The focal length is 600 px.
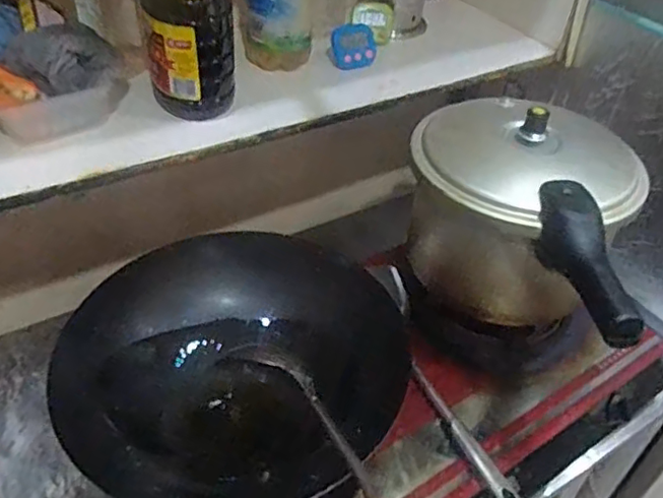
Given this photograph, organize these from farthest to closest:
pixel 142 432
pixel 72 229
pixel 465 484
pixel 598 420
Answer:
pixel 72 229 → pixel 598 420 → pixel 465 484 → pixel 142 432

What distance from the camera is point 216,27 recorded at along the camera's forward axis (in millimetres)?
706

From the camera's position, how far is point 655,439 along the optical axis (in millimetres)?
1156

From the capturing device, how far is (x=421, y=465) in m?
0.696

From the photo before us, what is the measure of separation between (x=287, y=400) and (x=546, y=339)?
1.378ft

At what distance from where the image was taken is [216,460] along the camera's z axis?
0.613 meters

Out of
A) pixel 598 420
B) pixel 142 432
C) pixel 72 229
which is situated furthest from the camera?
pixel 72 229

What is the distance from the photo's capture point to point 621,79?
0.914 m

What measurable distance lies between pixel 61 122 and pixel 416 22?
0.572m

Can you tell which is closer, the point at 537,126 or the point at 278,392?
the point at 278,392

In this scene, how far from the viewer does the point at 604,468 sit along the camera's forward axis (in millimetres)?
1204

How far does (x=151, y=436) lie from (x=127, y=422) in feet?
0.093

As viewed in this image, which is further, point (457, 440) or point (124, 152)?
point (124, 152)

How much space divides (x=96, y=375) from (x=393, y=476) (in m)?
0.339

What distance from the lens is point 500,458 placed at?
713 mm

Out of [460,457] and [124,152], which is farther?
[124,152]

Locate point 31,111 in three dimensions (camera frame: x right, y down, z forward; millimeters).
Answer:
(-337, -155, 686)

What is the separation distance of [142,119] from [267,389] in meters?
0.405

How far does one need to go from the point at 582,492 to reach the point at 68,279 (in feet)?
3.608

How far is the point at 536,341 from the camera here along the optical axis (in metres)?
0.860

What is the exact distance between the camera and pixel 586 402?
0.766 metres

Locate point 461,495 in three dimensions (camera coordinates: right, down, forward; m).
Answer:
(0.146, 0.276, 0.676)

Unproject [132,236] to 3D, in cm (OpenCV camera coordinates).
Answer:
(-39.1, -2.5, 119.8)
